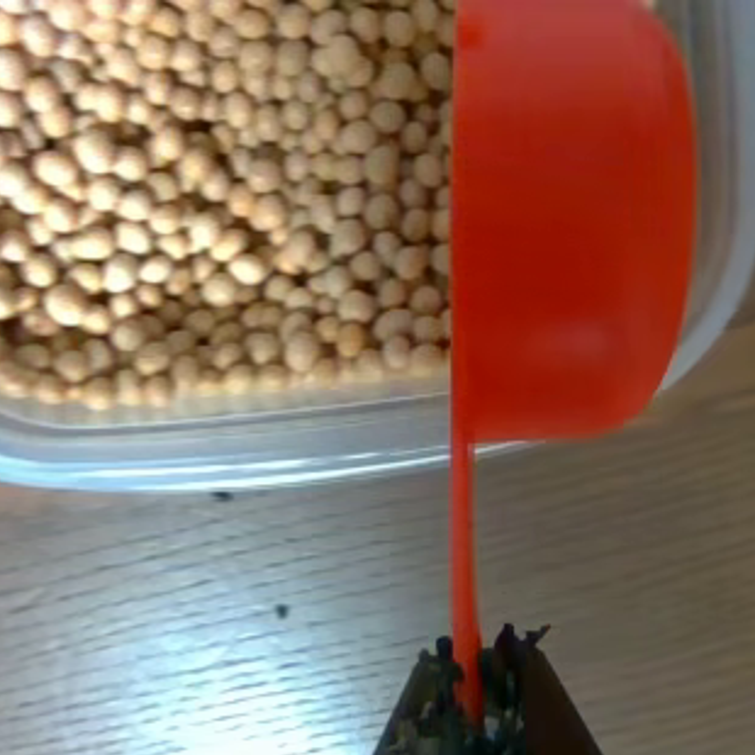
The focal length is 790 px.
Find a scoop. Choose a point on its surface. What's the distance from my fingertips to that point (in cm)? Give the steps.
Where the fingertips would meet: at (458, 724), depth ≈ 9.5 cm
Scoop: at (573, 120), depth ≈ 9.0 cm
Forward = object depth − fingertip depth = 9.0 − 9.5 = -0.5 cm
Right of the fingertips ≈ 1.3 cm
Down from the fingertips ≈ -7.0 cm
Straight-line distance = √(forward² + right² + down²) = √((-0.5)² + 1.3² + (-7.0)²) = 7.1 cm
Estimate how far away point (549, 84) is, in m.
0.090
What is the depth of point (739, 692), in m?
0.243
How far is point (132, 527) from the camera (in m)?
0.208
